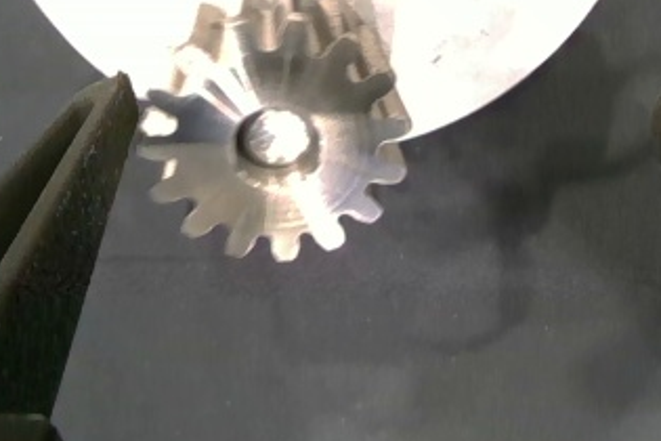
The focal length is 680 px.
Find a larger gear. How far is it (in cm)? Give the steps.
Location: (280, 101)
Opposite edges: (223, 223), (350, 11)
Apparent size = √((350 - 223)² + (223 - 11)²) = 247 px
Real size ≈ 4.2 cm
Depth = focal length · real size / apparent size = 680 · 4.2 / 247 = 11.6 cm
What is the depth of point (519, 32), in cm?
15.9
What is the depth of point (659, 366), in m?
0.217
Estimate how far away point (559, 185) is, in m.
0.186
